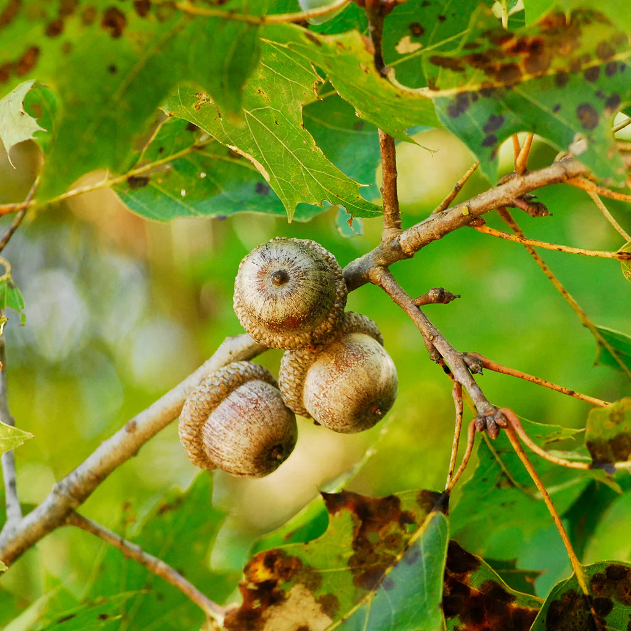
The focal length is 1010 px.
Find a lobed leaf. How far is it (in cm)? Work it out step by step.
Pixel: (276, 129)
Opposite edges: (244, 87), (354, 214)
Size in pixels = √((354 − 244)² + (214 − 87)²) = 168 px
Real size ≈ 2.6 cm
Distance = focal length × real size ÷ size in pixels = 1010 × 2.6 ÷ 168 = 15.6 cm
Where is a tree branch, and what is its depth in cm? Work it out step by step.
Pixel: (444, 350)
Opposite edges: (377, 267), (498, 432)
Size in pixels = √((498 − 377)² + (432 − 267)²) = 205 px
Real size ≈ 2.9 cm
Distance = focal length × real size ÷ size in pixels = 1010 × 2.9 ÷ 205 = 14.3 cm
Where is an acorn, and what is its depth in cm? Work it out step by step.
Pixel: (341, 378)
Opposite edges: (286, 403), (389, 356)
Size in pixels = √((389 − 286)² + (403 − 356)²) = 113 px
Real size ≈ 1.9 cm
Distance = focal length × real size ÷ size in pixels = 1010 × 1.9 ÷ 113 = 17.0 cm
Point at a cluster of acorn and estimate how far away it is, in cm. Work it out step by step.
Pixel: (308, 370)
Opposite edges: (230, 472), (340, 268)
Size in pixels = √((340 − 230)² + (472 − 268)²) = 232 px
Real size ≈ 3.8 cm
Distance = focal length × real size ÷ size in pixels = 1010 × 3.8 ÷ 232 = 16.5 cm
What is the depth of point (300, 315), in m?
0.159
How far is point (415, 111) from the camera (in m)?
0.136
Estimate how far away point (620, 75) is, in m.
0.125
